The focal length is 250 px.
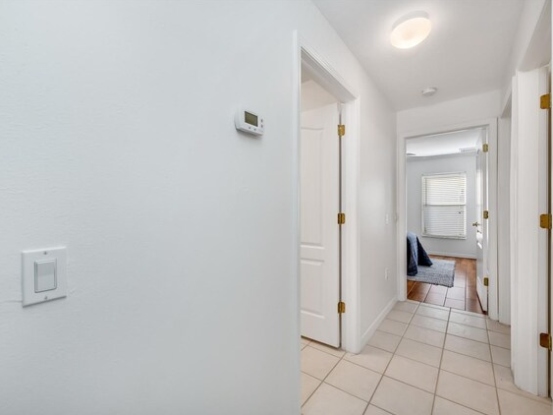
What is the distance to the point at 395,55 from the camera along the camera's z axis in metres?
2.08

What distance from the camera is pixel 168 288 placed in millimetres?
821

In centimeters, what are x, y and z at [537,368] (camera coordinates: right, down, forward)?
(168, 103, 158)

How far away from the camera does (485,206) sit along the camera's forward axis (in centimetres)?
286

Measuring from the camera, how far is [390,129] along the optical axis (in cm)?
304

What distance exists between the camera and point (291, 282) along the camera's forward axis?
1357 mm

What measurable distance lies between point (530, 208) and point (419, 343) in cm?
141

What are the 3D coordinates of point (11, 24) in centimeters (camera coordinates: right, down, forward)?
(-56, -39, 55)

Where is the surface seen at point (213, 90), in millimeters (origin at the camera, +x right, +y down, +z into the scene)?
(-236, -439, 955)

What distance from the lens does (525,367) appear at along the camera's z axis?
162 cm

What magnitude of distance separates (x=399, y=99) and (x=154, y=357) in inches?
129

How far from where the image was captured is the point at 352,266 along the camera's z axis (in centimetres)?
211

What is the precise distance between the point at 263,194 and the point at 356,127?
1344 mm

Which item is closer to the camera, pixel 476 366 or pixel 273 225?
pixel 273 225

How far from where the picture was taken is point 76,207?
0.63 meters

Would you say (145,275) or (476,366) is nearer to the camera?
(145,275)

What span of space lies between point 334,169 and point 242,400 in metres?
1.73

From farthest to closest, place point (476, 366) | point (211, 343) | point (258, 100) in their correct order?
1. point (476, 366)
2. point (258, 100)
3. point (211, 343)

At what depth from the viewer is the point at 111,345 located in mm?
692

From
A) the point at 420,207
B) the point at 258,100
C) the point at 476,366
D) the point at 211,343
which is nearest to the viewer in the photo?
the point at 211,343

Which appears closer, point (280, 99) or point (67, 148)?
point (67, 148)

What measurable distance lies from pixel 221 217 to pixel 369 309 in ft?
6.60

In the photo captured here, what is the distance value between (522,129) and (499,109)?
1295mm
